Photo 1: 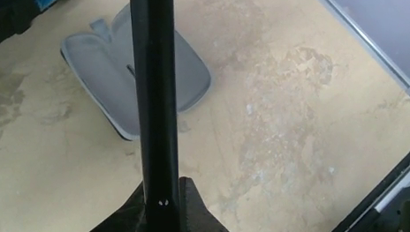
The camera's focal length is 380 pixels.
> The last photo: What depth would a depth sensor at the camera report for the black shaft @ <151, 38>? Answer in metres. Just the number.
0.085
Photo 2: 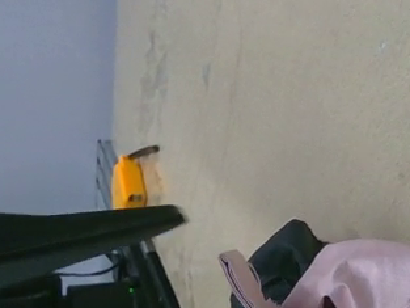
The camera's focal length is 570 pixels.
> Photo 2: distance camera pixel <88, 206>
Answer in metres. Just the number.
0.793
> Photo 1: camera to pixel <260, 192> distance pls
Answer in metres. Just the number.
0.532
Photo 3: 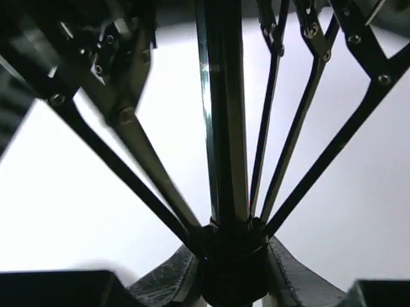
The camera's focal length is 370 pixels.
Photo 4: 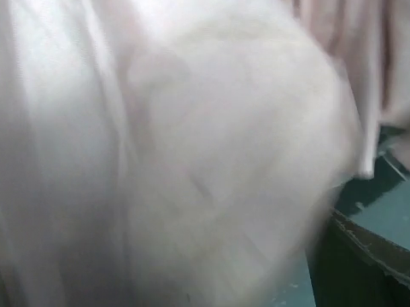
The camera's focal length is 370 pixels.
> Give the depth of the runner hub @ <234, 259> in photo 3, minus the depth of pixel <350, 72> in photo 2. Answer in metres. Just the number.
-0.086
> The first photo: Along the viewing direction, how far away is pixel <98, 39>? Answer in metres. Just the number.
0.549
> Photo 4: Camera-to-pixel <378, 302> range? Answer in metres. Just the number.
0.073
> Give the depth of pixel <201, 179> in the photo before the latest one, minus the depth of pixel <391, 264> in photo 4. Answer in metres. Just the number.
0.607
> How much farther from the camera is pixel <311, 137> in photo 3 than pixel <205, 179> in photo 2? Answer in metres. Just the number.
0.291
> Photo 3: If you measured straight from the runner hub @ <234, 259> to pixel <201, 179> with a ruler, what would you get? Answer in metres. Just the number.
0.565
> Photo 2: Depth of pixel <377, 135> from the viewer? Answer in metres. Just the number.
0.189
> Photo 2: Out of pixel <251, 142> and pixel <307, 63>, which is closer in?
pixel <307, 63>
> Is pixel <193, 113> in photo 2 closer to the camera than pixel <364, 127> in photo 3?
Yes
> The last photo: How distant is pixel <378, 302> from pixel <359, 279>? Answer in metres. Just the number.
0.010
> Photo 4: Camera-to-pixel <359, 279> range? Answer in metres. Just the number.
0.083
